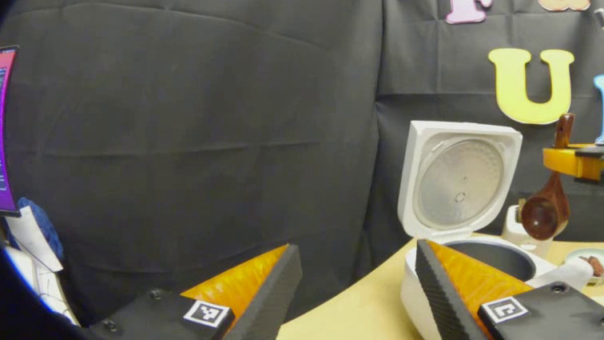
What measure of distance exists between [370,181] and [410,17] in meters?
0.996

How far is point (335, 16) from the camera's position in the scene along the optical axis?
918mm

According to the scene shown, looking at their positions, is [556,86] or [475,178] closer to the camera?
[475,178]

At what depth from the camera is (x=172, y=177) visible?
642 millimetres

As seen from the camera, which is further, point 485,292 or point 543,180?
point 543,180

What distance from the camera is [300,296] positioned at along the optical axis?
1.030m

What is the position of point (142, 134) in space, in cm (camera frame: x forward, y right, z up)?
(56.6, -42.0, 8.2)

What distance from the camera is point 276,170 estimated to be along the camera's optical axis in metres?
0.870

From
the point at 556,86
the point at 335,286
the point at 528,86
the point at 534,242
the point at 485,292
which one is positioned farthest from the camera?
the point at 335,286

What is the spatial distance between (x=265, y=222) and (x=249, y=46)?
653mm

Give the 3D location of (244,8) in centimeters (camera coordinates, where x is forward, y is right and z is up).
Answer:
(65.1, -21.7, 56.5)

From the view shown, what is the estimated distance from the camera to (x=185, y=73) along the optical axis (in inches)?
23.65

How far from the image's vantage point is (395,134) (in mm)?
1116

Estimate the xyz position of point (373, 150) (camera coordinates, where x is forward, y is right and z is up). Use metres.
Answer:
(1.188, 0.342, 0.102)

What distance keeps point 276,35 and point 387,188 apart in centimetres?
89.0

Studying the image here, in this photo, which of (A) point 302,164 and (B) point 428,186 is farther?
(A) point 302,164

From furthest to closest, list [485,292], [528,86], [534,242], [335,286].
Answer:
[335,286]
[528,86]
[534,242]
[485,292]

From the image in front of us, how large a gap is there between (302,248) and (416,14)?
1.376m

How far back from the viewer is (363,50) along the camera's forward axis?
3.470ft

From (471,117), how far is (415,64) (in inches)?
15.96

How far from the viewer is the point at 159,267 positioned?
2.076ft

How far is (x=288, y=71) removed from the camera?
32.48 inches

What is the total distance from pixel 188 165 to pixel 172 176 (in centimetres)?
5.9
